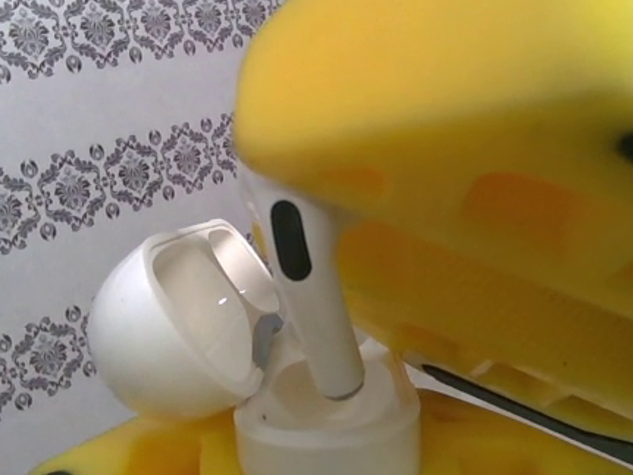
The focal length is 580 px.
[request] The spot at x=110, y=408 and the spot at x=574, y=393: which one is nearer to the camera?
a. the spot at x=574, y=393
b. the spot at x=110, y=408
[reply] a
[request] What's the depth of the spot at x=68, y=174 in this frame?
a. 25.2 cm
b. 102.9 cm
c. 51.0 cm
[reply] c
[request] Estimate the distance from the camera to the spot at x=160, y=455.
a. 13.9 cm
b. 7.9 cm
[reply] b
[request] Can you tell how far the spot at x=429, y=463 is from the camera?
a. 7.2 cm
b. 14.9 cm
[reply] a
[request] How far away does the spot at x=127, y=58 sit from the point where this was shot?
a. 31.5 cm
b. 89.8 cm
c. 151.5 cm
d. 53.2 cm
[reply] d
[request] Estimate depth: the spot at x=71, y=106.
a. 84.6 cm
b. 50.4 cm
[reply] b
